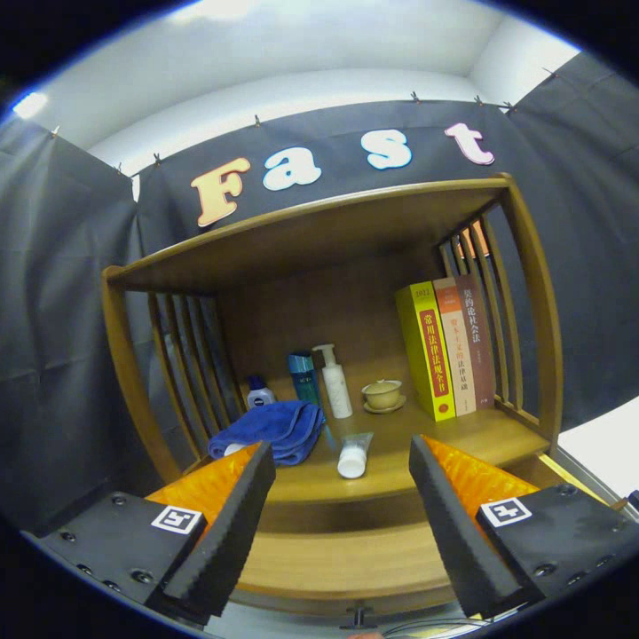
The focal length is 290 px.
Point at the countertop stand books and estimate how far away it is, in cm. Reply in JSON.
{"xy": [445, 346], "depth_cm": 46.1}
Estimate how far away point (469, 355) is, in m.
0.459
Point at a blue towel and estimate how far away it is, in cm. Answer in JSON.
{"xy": [270, 428], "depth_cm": 44.9}
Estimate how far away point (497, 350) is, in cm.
44.5
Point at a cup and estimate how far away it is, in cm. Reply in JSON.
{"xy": [382, 393], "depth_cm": 56.0}
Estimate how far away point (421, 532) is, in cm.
34.7
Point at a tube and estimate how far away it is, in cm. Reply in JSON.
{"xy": [353, 456], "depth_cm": 36.1}
